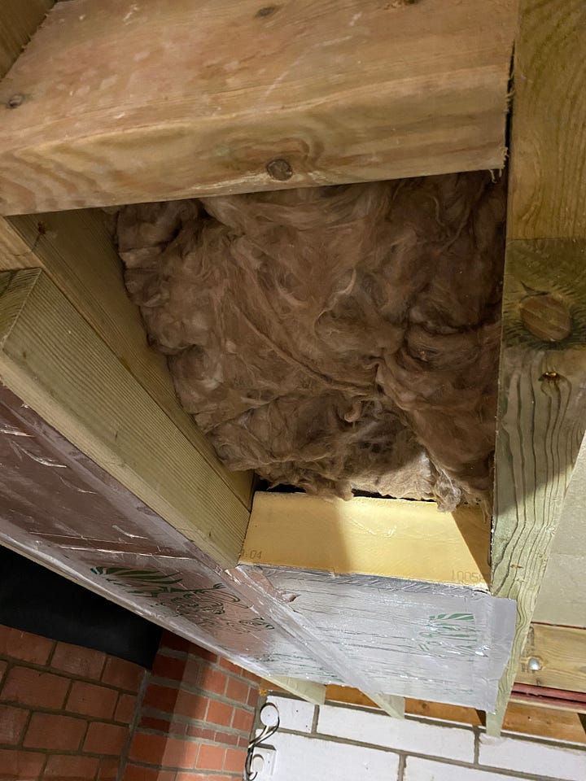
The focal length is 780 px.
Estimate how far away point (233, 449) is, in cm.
94.8
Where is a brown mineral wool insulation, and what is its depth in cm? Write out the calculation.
Pixel: (332, 329)
Opposite edges: (120, 250), (495, 387)
Size in the image = √((495 - 120)² + (387 - 250)²) = 399 px
Physical size ≈ 38.7 cm
Distance = focal length × physical size / size in the image = 780 × 38.7 / 399 = 75.7 cm
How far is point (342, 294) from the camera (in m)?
0.717
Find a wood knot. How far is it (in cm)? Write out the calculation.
Pixel: (546, 317)
Opposite edges: (523, 299), (569, 334)
Size in the image = √((569 - 523)² + (334 - 299)²) = 58 px
Physical size ≈ 4.4 cm
Distance = focal length × physical size / size in the image = 780 × 4.4 / 58 = 59.2 cm
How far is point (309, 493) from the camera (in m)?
1.001
